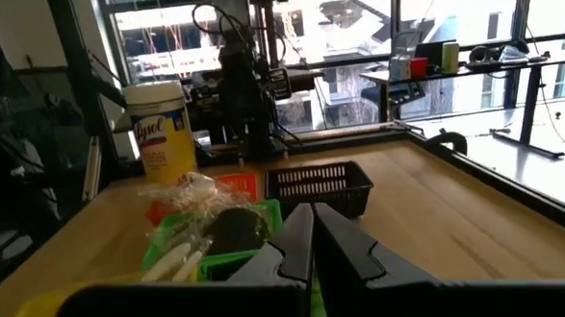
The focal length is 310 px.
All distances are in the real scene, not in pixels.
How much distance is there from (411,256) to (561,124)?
409.8cm

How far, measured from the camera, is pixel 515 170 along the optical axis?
246.9cm

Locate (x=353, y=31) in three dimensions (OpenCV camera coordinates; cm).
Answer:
(81.0, -144.7, 352.6)

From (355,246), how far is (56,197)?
34.67 inches

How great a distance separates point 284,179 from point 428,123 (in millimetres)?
3607

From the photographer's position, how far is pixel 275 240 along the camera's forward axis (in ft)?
0.243

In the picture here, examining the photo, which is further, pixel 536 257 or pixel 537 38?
pixel 537 38

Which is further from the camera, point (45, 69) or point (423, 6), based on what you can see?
point (423, 6)

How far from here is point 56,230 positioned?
53.2 centimetres

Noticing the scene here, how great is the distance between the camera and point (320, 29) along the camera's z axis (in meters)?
3.509

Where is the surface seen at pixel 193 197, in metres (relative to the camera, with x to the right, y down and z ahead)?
(-0.121, 0.053, 0.427)

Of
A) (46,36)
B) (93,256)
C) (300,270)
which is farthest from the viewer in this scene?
(46,36)

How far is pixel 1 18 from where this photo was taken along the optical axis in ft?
9.324

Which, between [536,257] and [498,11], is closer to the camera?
[536,257]

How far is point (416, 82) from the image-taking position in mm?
2341

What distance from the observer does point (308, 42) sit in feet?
11.627

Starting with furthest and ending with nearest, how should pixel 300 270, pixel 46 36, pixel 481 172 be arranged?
pixel 46 36, pixel 481 172, pixel 300 270

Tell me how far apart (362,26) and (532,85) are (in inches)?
69.51

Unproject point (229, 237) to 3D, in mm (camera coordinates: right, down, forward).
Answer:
(-62, 93, 366)

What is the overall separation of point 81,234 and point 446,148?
0.703 metres

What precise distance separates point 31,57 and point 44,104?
2.817 m

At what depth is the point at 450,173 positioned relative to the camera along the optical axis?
572 millimetres

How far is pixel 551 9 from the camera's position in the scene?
3556 mm
